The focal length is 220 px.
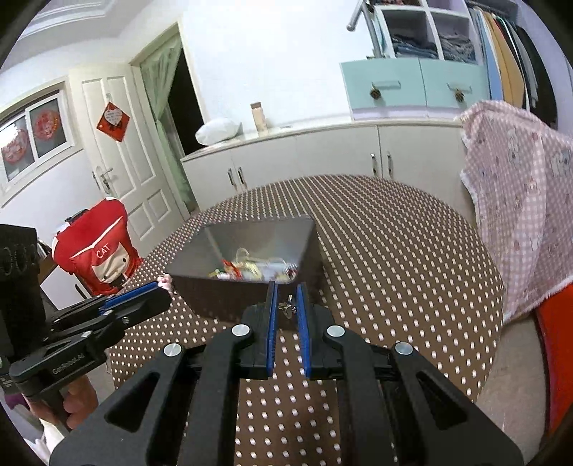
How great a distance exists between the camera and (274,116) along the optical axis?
4.449ft

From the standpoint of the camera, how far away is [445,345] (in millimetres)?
131

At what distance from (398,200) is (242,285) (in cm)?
29.7

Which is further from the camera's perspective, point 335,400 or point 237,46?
point 237,46

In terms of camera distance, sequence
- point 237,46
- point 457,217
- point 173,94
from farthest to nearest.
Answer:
point 173,94 > point 237,46 > point 457,217

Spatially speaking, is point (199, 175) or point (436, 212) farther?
point (199, 175)

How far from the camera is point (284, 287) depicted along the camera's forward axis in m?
0.155

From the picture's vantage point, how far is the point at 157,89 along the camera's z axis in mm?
1591

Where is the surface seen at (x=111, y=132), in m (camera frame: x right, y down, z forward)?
(-1.498, -0.871, 1.301)

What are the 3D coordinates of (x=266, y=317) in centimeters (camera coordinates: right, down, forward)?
(-0.8, 3.5, 8.9)

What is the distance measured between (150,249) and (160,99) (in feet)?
4.900

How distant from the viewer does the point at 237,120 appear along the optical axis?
145.9 centimetres

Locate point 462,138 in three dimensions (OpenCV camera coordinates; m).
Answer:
(0.753, -0.404, 0.653)

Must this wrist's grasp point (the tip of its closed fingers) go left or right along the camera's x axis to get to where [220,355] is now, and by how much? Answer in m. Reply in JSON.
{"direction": "left", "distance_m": 0.023}

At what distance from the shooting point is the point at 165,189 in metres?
2.052

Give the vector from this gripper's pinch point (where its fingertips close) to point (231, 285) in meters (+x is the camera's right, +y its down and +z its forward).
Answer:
(-0.045, 0.004, 0.041)

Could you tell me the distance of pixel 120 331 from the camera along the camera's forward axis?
102mm

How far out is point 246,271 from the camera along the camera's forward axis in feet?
0.894

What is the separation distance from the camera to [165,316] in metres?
0.237

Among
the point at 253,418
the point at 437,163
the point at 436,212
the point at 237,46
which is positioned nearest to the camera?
the point at 253,418

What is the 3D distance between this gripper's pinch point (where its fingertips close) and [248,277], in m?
0.143

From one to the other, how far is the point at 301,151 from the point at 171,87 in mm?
1876

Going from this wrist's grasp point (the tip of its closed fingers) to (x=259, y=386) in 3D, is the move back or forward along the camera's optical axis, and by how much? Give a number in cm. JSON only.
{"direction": "forward", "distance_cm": 2.1}

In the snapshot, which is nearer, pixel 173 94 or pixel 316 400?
pixel 316 400

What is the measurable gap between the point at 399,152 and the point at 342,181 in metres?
0.563

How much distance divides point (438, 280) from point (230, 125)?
4.984ft

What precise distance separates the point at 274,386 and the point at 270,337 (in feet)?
0.364
